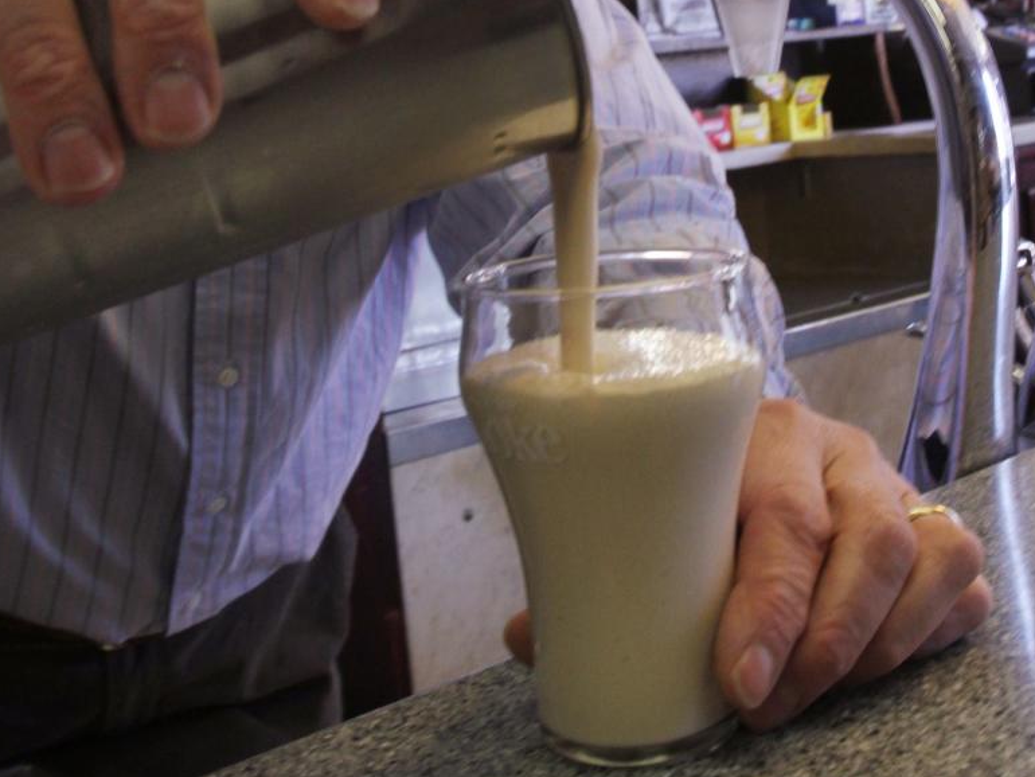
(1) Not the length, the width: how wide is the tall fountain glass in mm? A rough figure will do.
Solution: I'd estimate 76 mm.
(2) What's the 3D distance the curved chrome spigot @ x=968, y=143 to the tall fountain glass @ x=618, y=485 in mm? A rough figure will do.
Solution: The distance is about 323 mm.
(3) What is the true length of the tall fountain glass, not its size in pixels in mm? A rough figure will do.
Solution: About 162 mm.
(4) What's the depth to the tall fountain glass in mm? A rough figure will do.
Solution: The camera is 710 mm from the tall fountain glass.
